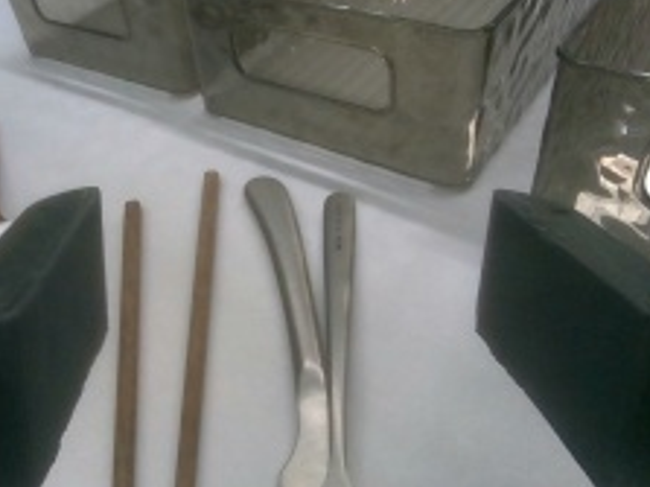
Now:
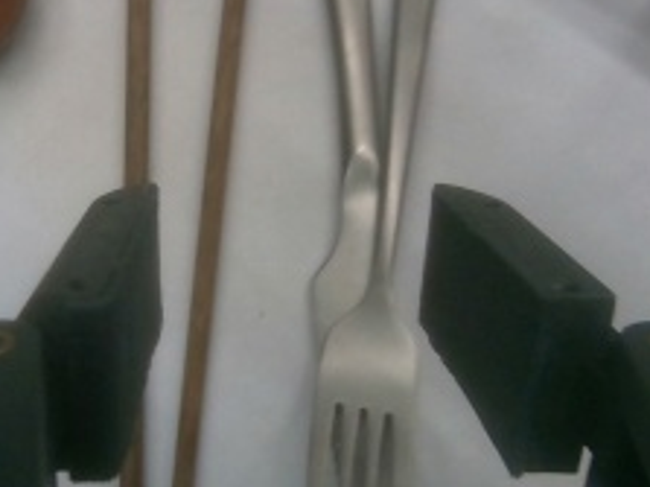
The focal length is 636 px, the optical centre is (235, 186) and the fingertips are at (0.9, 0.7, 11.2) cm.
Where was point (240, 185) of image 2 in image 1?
[212, 405]
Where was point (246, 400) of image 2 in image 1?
out of view
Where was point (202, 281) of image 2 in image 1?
out of view
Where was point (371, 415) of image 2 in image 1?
out of view
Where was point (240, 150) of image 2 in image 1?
[211, 378]
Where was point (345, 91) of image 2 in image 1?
[292, 322]
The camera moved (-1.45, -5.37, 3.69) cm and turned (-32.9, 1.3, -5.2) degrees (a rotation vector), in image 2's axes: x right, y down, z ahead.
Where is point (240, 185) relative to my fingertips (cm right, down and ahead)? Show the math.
Match in image 1: (212, 405)
Lens distortion: small
Without the rotation = (212, 405) rotated by (32.9, -1.3, 5.2) degrees = (195, 26)
Shift in y = 26 - 185 = -159 px
Pixels from centre = 26 - 186 = -160 px
Depth = (focal length * move down - pixels from centre * move ahead) / shift = (636 * (-5.37) - (-160) * 3.69) / (-159) = (-3415.32 - (-590.4)) / (-159) = -2824.92 / (-159) = 17.8 cm
Right of the camera = (x - centre x) * depth / focal length = (240 - 235) * 17.8 / 636 = 0.1 cm
Down from the camera = (y - centre y) * depth / focal length = (185 - 186) * 17.8 / 636 = 0.0 cm
From the fingertips = (right, down, depth) - fingertips = (0.1, 0.0, 17.8) - (0.9, 0.7, 11.2) = (-0.8, -0.7, 6.6) cm
Between the fingers? no
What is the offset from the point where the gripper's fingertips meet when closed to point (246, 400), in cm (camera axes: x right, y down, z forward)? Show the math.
Match in image 1: out of view, so can't triangulate
Depth by eye: about 16.1 cm
Right of the camera = (x - centre x) * depth / focal length = (246 - 235) * 16.1 / 636 = 0.3 cm
Down from the camera = (y - centre y) * depth / focal length = (400 - 186) * 16.1 / 636 = 5.4 cm
From the fingertips = (right, down, depth) - fingertips = (0.3, 5.4, 16.1) - (0.9, 0.7, 11.2) = (-0.6, 4.7, 4.9) cm
Between the fingers? no
